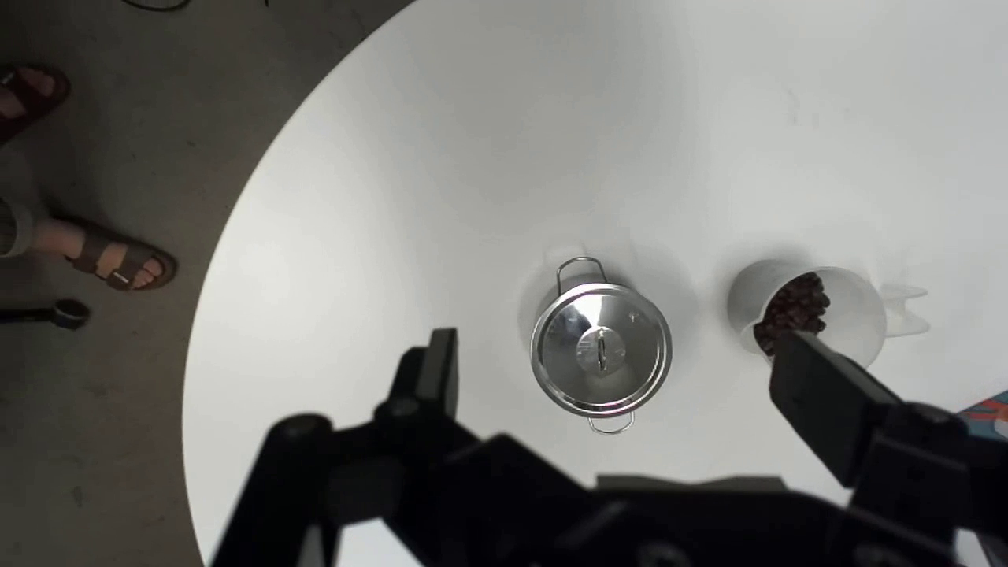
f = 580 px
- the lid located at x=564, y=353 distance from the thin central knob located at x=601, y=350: 0.027 meters
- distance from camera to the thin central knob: 0.419 meters
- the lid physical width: 0.101 meters
